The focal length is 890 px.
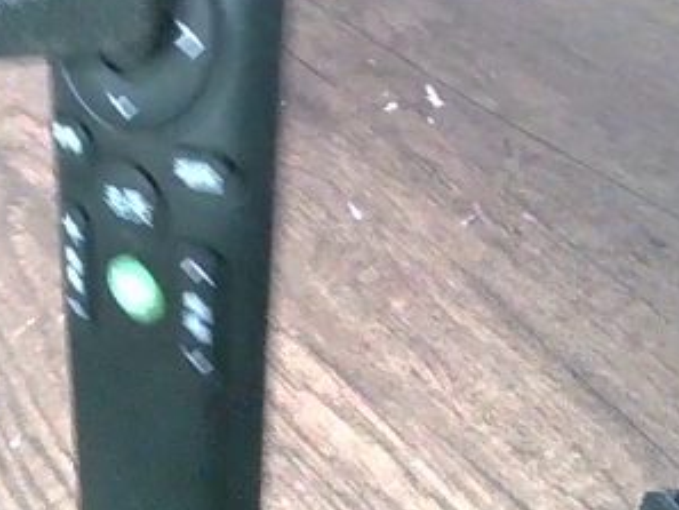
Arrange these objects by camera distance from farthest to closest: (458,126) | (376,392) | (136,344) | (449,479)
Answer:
(458,126), (376,392), (449,479), (136,344)

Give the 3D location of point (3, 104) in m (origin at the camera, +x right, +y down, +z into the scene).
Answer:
(-0.195, -0.088, 0.495)

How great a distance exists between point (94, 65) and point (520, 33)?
35.0 cm

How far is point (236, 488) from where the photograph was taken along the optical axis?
5.65 inches

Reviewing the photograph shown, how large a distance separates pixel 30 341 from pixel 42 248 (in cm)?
5.2

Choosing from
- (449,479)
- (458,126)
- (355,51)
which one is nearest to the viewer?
(449,479)

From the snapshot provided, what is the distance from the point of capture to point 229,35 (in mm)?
109

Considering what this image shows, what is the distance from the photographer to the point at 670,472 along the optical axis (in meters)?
0.321

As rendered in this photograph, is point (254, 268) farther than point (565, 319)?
No

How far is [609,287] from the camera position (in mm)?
361

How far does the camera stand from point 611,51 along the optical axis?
42.0 centimetres

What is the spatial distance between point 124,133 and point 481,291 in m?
0.266

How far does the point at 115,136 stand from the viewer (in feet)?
0.403

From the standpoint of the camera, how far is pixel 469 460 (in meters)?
0.337

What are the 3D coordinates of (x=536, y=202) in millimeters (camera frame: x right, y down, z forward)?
(81, -22, 388)

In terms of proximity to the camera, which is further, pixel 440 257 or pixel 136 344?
pixel 440 257

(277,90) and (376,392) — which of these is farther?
(376,392)

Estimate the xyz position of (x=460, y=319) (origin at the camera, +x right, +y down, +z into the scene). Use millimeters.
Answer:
(47, 25, 367)

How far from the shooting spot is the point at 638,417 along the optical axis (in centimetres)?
33.3

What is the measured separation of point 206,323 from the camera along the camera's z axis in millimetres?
129

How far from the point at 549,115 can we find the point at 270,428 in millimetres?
185

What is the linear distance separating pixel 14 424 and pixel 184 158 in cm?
30.5

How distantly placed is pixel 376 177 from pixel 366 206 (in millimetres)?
16
